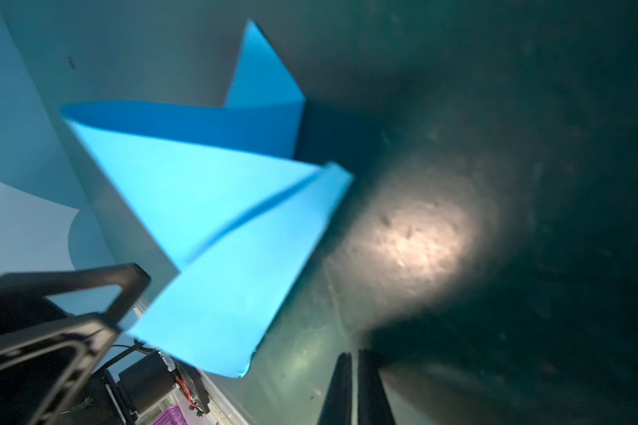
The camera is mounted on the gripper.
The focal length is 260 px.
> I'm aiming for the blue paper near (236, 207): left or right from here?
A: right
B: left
B
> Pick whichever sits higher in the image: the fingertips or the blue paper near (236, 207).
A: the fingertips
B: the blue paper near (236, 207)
B
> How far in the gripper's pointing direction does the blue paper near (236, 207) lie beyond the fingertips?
9 mm
